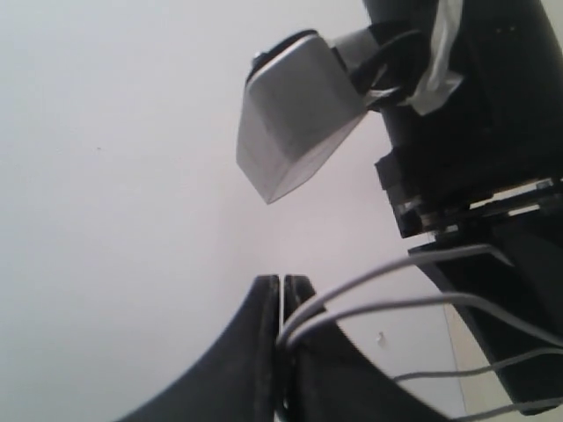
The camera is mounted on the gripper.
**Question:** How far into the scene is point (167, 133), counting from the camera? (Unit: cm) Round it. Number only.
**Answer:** 67

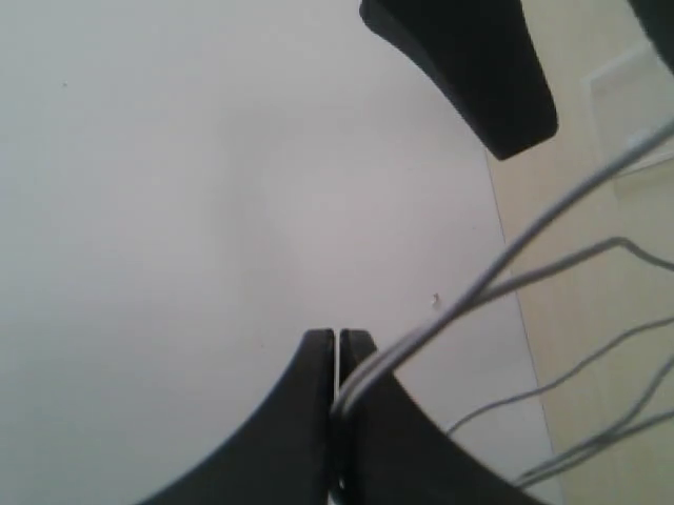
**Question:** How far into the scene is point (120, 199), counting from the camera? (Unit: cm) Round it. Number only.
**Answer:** 57

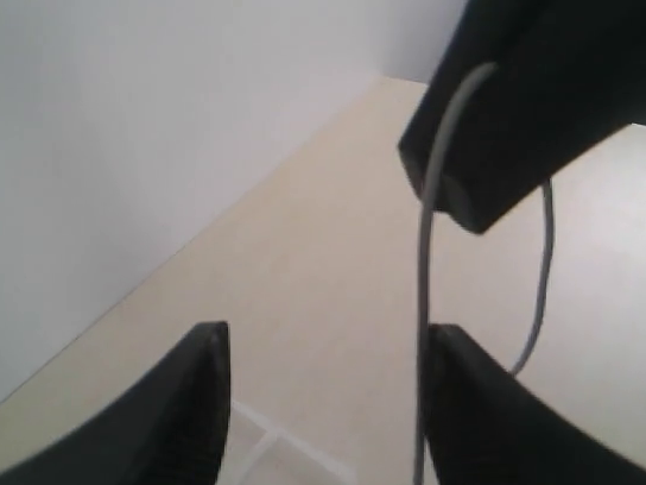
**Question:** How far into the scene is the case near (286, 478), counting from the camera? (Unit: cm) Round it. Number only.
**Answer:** 55

